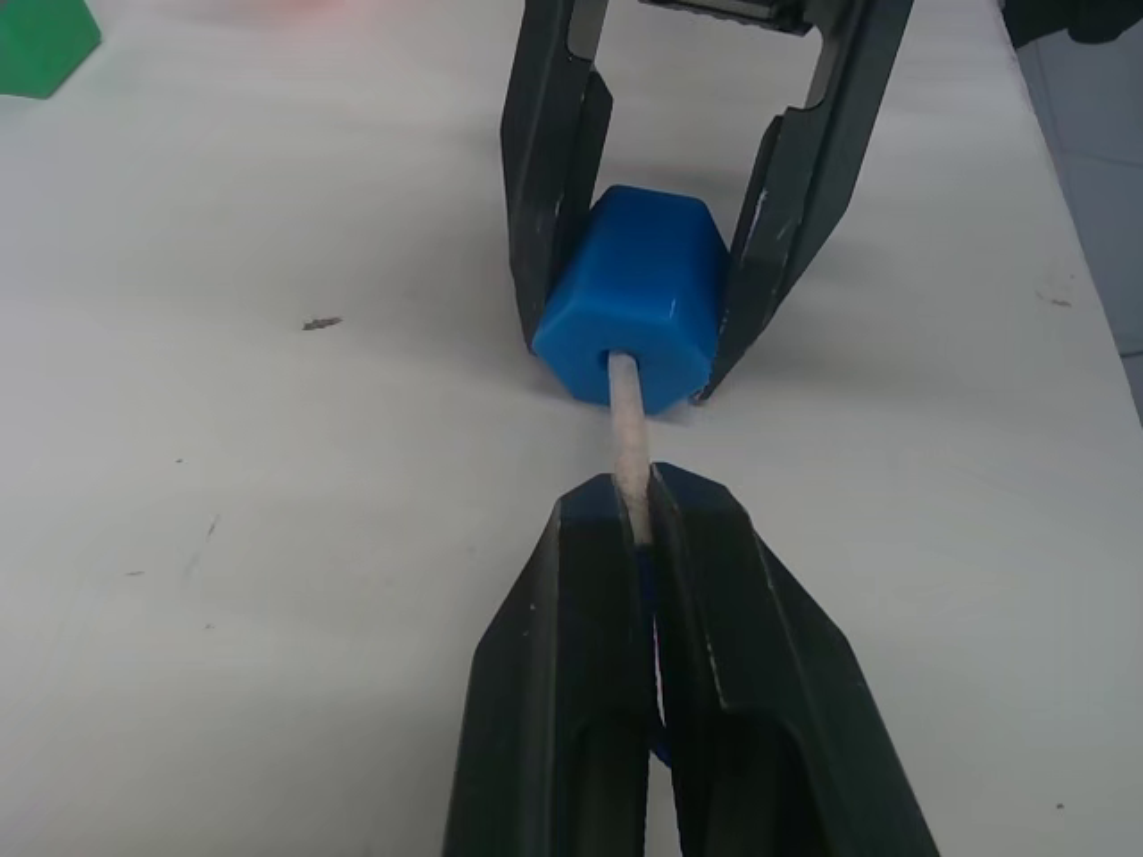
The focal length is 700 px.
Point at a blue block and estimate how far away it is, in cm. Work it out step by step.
Pixel: (634, 300)
Endpoints: (557, 285), (722, 314)
Size in pixels = sqrt((722 - 557)^2 + (314 - 285)^2) = 168 px
True size ≈ 2.9 cm
Depth = focal length * true size / size in pixels = 700 * 2.9 / 168 = 12.1 cm
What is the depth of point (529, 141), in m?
0.119
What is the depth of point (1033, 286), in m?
0.154
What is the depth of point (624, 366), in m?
0.118
